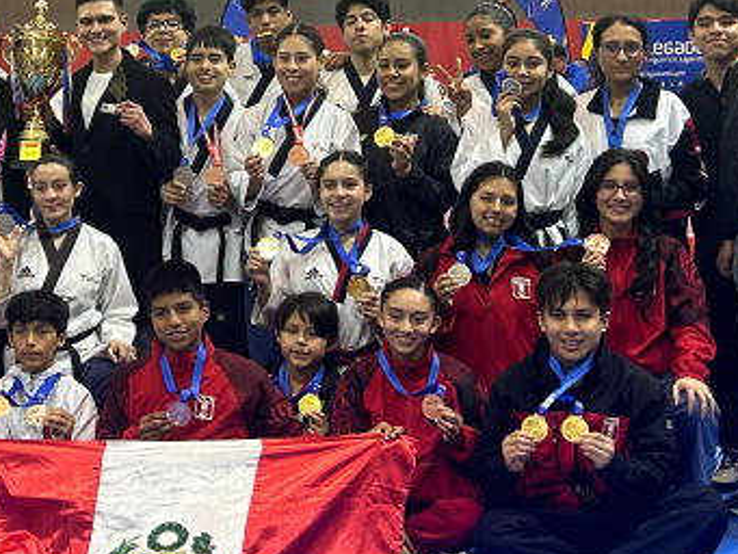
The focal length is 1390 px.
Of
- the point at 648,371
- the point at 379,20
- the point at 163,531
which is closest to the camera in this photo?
the point at 163,531

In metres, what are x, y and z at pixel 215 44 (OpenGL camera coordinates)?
(-0.66, 1.00, -5.91)

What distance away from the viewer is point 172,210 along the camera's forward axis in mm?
5932

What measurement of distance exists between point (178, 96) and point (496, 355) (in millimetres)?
1856

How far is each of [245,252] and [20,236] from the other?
0.97 meters

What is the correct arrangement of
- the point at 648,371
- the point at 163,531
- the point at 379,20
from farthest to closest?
the point at 379,20 → the point at 648,371 → the point at 163,531

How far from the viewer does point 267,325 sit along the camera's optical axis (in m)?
5.55

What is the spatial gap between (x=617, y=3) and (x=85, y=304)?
15386mm

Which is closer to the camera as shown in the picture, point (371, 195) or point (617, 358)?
point (617, 358)

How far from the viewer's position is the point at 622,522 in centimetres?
487

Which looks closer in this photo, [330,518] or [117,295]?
[330,518]

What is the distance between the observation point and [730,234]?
19.2ft

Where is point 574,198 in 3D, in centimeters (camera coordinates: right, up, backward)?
(77, 31, -555)

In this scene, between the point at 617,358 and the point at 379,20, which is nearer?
the point at 617,358

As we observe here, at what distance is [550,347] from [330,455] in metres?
0.88

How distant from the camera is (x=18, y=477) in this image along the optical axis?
4429 millimetres

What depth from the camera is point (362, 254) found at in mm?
5422

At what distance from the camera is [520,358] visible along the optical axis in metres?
5.33

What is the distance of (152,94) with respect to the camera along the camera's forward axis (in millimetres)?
5790

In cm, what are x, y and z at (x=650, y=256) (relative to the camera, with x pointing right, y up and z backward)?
(101, 8, -535)

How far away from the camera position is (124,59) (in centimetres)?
587

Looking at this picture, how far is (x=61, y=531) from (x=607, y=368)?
1903 mm

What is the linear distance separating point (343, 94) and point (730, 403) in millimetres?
2122
